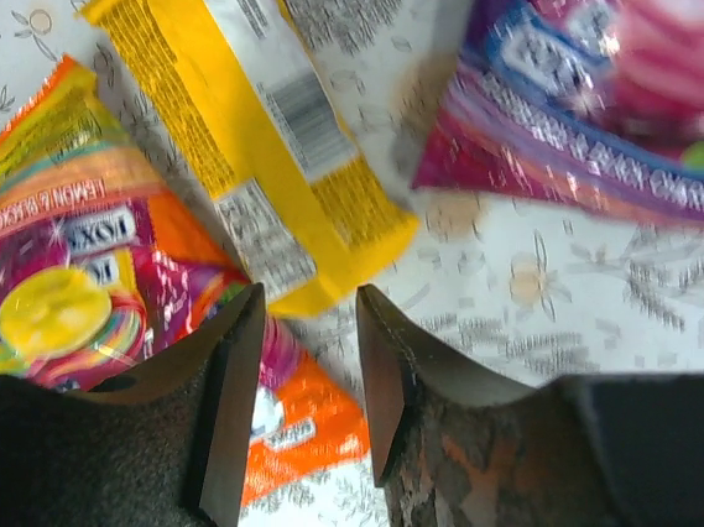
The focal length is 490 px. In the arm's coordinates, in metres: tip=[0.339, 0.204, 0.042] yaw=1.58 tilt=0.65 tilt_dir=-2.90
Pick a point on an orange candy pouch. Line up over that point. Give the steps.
Orange candy pouch: pixel (309, 428)
Spot straight below the gripper: (320, 277)
Gap right in the image ≈ -0.006 m
Gap up in the image ≈ -0.066 m
Image right, in the arm's axes = (cos(yaw), sin(yaw)) = (cos(1.58), sin(1.58)) = (-0.009, 1.000)
Image up, in the arm's axes = (-sin(yaw), cos(yaw)) = (-1.000, -0.009)
Move = gap right * image right + gap up * image up = -0.006 * (-0.009, 1.000) + (-0.066) * (-1.000, -0.009) = (0.066, -0.005) m
Target = tip + move = (0.339, 0.204) + (0.066, -0.005) = (0.405, 0.199) m
Length of the move = sqrt(0.066^2 + (-0.005)^2) = 0.066 m
Lined up before moving (within 0.02 m)? 0.066 >= 0.02, so no
